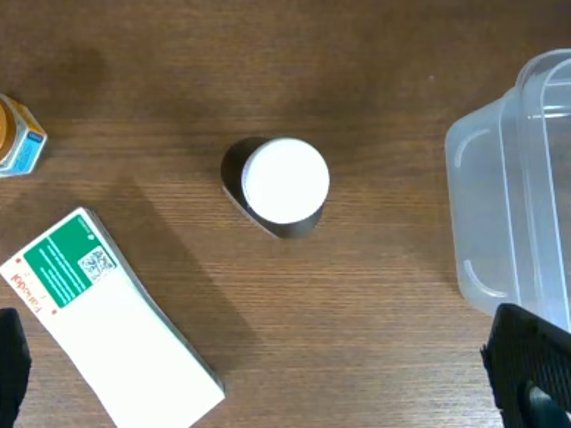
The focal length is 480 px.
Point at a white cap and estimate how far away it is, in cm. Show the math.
Pixel: (284, 177)
Edge pixels: (255, 211), (317, 150)
Apparent size = √((317 - 255)² + (211 - 150)²) = 87 px
Actual size ≈ 3.0 cm
Distance = focal length × actual size / apparent size = 480 × 3.0 / 87 = 16.6 cm
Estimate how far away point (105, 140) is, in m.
0.274
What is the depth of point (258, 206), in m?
0.163
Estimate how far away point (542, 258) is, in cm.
18.6
